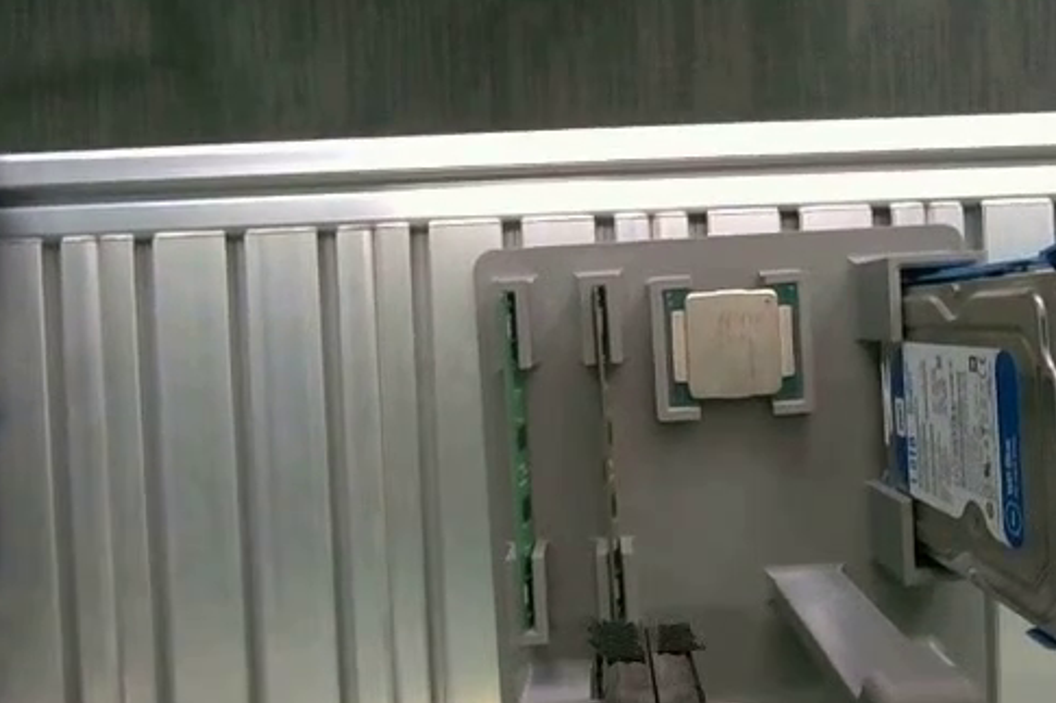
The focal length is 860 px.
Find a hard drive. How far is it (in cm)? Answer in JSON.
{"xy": [1030, 473], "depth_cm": 24.0}
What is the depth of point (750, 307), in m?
0.348
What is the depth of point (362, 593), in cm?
36.7
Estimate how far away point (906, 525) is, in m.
0.326
